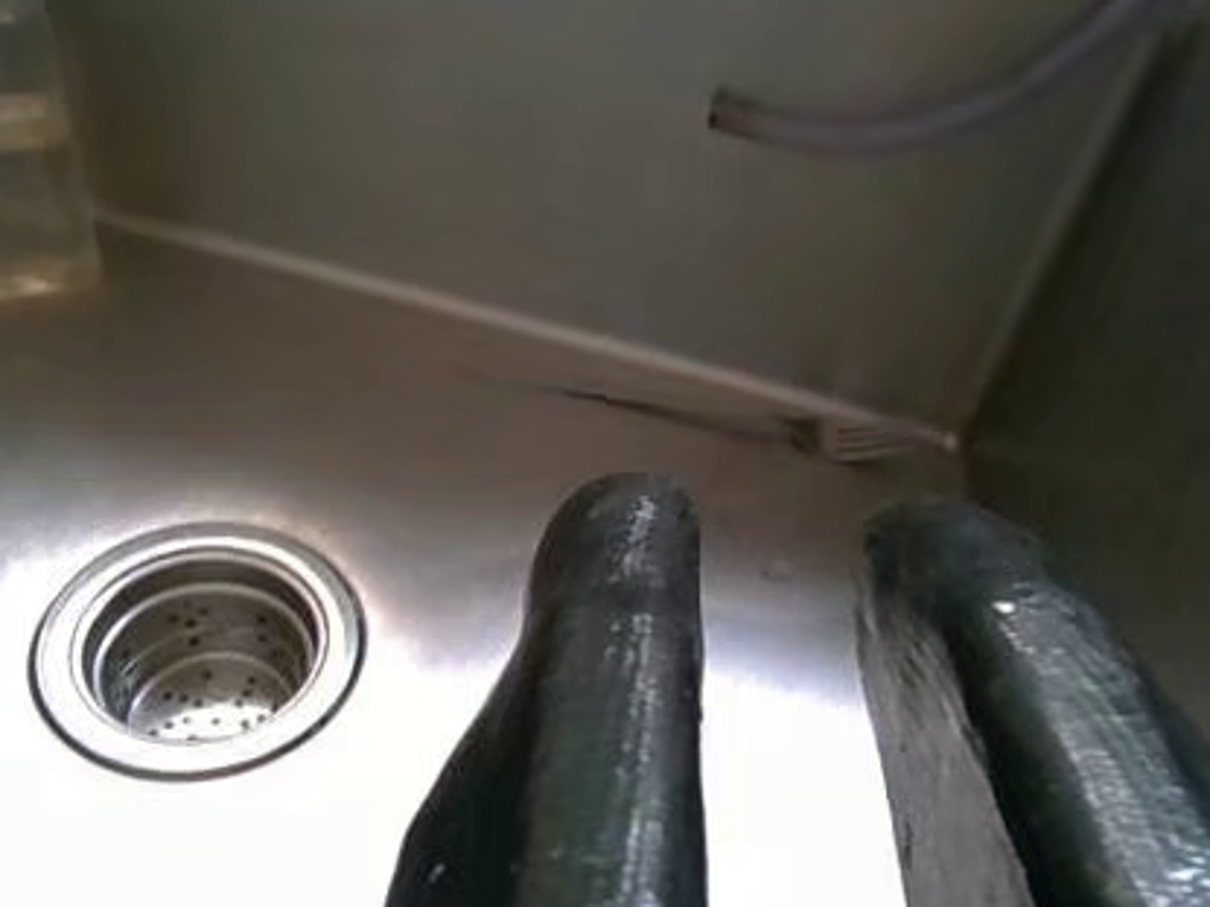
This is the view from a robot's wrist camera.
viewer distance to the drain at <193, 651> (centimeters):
42
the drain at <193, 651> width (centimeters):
11
